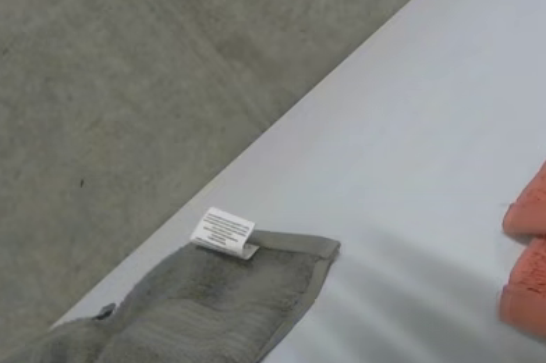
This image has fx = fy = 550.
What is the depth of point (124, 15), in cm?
63.0
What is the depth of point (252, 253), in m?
0.363
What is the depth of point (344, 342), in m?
0.283
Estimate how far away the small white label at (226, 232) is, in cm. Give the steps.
Real size ≈ 2.4 cm
Opposite edges: (221, 251), (232, 215)
Size in pixels = √((232 − 221)² + (251 − 215)²) = 38 px
Distance = focal length × real size ÷ size in pixels = 550 × 2.4 ÷ 38 = 34.7 cm
